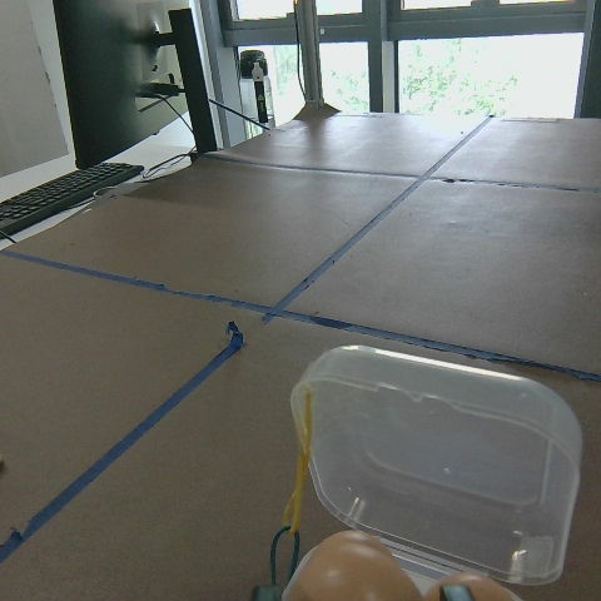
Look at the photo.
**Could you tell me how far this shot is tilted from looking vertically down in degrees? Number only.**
62

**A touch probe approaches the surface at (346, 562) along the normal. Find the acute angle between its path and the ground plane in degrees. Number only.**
77

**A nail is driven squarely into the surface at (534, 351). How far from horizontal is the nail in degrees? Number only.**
90

